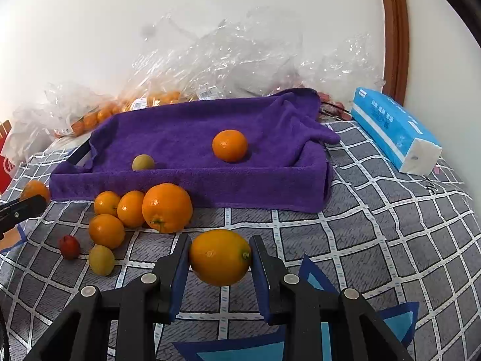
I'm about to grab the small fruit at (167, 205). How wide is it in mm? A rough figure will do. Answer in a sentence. I'd say 41 millimetres.
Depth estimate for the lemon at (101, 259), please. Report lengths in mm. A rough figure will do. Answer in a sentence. It's roughly 135 millimetres from the lens.
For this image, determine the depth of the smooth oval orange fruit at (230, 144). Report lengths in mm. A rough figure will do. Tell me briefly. Looks like 220 millimetres.
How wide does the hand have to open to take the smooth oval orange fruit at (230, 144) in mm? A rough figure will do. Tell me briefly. Around 40 millimetres, I'd say.
